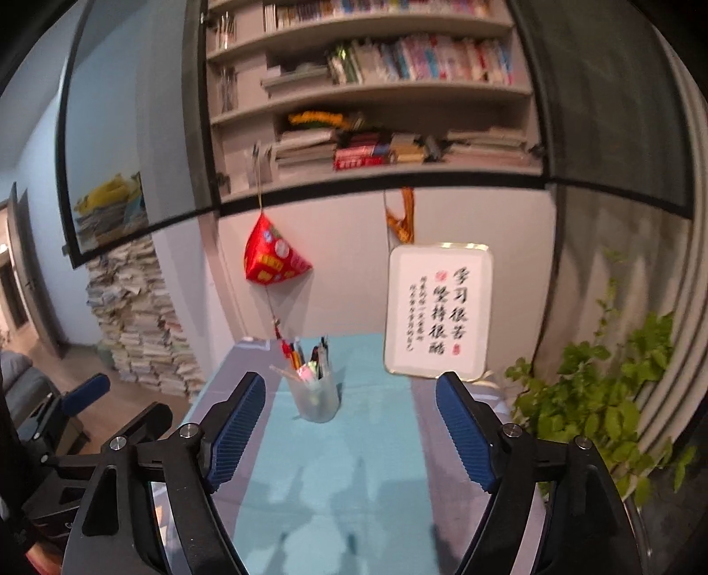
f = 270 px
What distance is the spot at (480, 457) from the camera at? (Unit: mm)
The camera is 71mm from the spot at (480, 457).
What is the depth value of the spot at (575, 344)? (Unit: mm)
Close to 666mm.
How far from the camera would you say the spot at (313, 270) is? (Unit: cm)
That's 79.9cm.
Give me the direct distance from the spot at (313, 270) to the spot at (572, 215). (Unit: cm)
It comes to 84.4cm.
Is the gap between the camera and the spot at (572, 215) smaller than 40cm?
No.
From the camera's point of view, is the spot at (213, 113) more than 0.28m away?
Yes.
